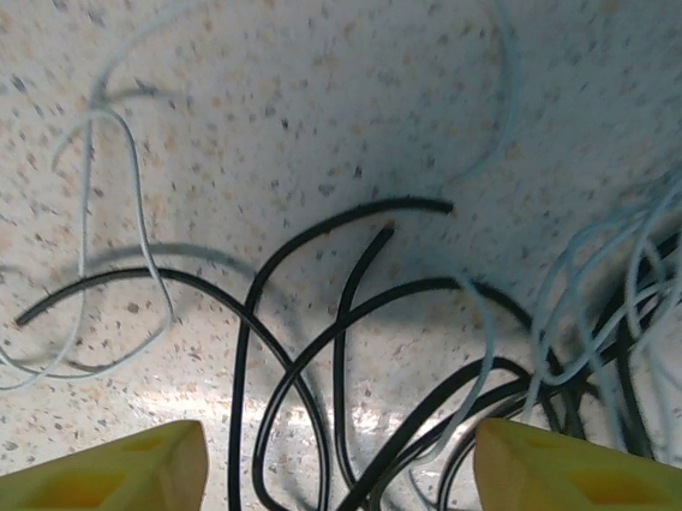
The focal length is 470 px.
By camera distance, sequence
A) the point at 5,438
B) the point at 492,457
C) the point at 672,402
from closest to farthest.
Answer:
the point at 492,457 → the point at 672,402 → the point at 5,438

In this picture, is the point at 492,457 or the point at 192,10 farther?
the point at 192,10

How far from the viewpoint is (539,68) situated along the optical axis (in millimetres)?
122

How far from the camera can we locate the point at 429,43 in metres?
0.124

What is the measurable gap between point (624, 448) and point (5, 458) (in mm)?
198

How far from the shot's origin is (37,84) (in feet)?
0.452

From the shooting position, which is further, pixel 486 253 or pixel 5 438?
pixel 5 438

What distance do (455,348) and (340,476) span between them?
2.14 inches

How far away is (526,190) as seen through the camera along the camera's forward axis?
0.413 feet

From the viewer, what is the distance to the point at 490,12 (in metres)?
0.121

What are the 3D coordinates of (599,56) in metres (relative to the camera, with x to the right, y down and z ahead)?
(0.065, -0.050, 0.120)

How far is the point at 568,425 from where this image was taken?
121 mm

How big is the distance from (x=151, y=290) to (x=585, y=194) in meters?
0.126

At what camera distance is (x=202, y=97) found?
0.133 meters

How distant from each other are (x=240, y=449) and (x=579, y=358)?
104mm

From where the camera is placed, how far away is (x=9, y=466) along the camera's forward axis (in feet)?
0.516

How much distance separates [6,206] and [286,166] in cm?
9.1

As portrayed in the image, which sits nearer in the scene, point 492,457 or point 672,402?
point 492,457

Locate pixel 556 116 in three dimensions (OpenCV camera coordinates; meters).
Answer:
(0.056, -0.036, 0.123)

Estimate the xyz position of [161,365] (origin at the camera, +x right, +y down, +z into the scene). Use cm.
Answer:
(-5.6, 3.5, 14.5)

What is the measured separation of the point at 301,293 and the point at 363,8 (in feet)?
0.258

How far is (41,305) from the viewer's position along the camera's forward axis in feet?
0.436

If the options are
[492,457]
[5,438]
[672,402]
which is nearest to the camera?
[492,457]
